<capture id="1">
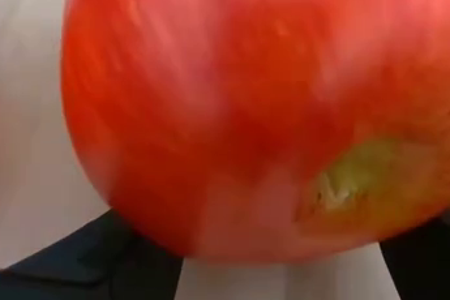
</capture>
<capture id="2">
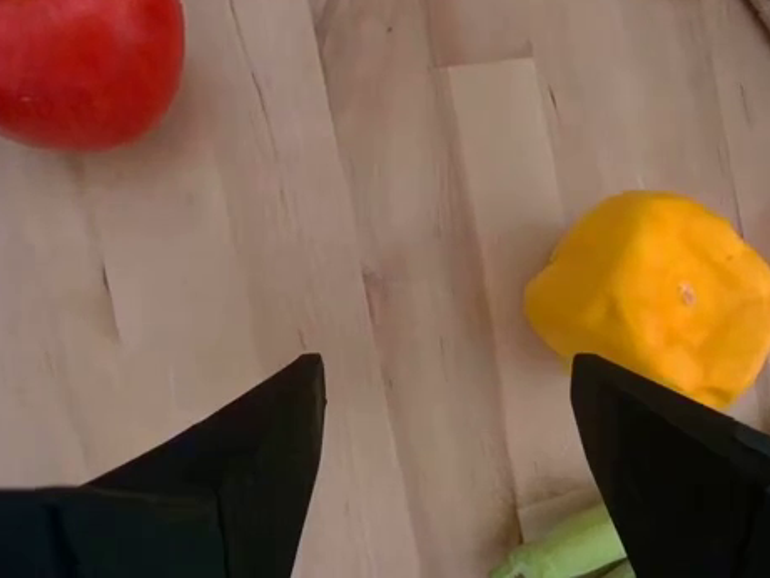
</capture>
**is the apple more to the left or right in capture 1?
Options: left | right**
right

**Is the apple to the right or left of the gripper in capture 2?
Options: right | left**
left

